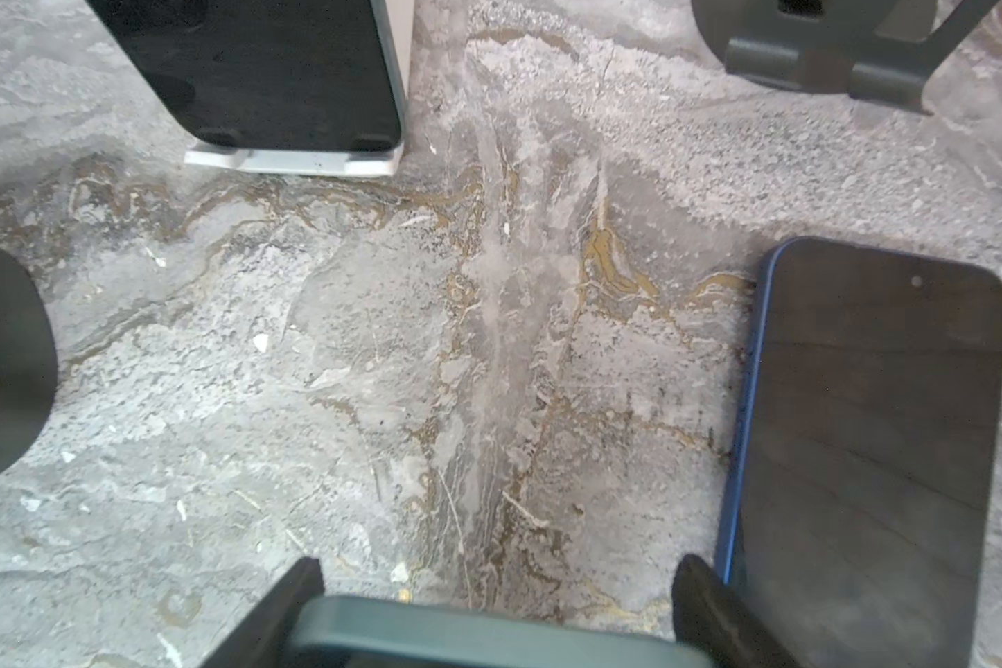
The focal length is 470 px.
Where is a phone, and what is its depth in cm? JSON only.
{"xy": [863, 456], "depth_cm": 14.0}
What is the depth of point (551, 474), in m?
0.152
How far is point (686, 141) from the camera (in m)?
0.159
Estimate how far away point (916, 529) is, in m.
0.138
